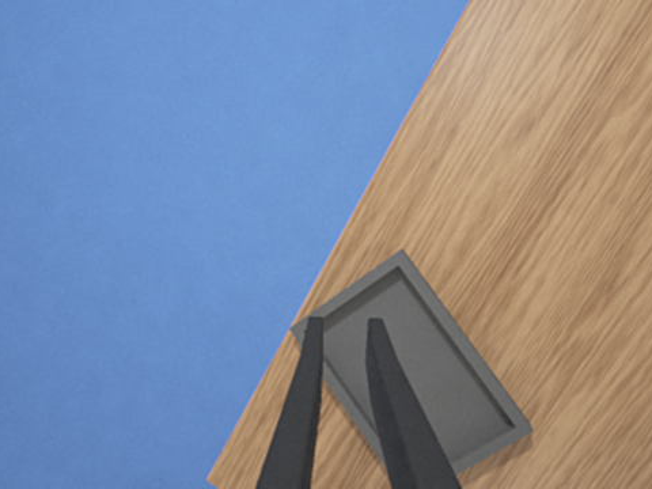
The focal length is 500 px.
**The tray at pixel (427, 359) to the surface at (284, 125), how far?
A: 36.7 inches B: 102.3 inches C: 61.3 inches**
A: 36.7 inches

**distance from camera to the surface at (147, 0)?
A: 23.4 inches B: 46.0 inches**
B: 46.0 inches

**Need depth of the surface at (249, 376) from the camera.
A: 25.7 inches B: 46.6 inches C: 7.8 inches D: 14.2 inches**
B: 46.6 inches

**Does the gap between the lens and the tray at pixel (427, 359) exceed 7 inches?
A: No B: Yes**
B: Yes

**Find the distance between the surface at (284, 125) and the camera.
A: 19.7 inches B: 65.9 inches C: 44.0 inches D: 29.4 inches**
C: 44.0 inches

**100 inches — is the surface at (158, 158) closer than that to the camera?
A: Yes B: No**
A: Yes

